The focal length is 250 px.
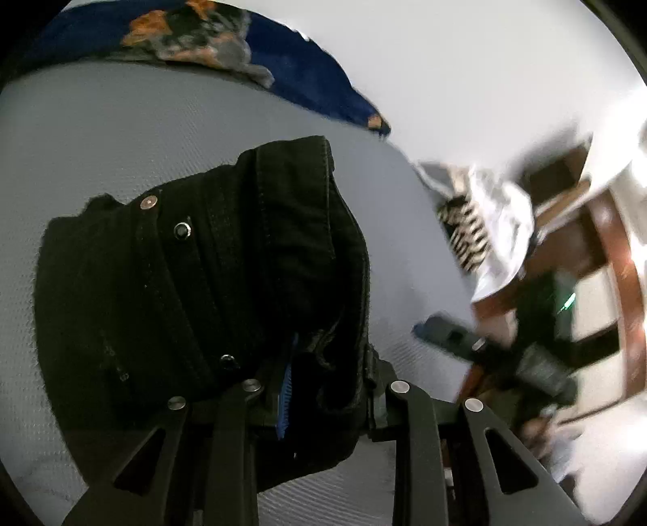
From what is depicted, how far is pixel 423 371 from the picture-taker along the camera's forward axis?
34.9cm

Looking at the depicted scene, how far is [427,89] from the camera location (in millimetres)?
517

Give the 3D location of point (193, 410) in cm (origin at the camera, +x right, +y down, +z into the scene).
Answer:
(-4.7, 4.8, 7.0)

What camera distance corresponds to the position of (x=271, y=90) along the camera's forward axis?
35.5cm

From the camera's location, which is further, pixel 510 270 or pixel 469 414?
pixel 510 270

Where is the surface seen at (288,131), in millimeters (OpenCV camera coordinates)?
(-61, -230, 356)

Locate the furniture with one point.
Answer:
(599, 259)

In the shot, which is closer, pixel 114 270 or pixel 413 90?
pixel 114 270

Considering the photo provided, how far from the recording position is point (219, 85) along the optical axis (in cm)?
29.2

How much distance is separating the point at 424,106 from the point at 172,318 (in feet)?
2.631

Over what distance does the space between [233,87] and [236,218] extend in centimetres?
37.3

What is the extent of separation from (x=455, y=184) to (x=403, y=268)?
0.685m

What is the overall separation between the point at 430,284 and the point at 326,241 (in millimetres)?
409

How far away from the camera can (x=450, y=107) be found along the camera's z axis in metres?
0.587

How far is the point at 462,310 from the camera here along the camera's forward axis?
20.84 inches

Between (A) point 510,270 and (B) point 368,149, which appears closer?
(B) point 368,149

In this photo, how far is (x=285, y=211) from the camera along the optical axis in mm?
103

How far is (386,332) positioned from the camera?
1.050 feet
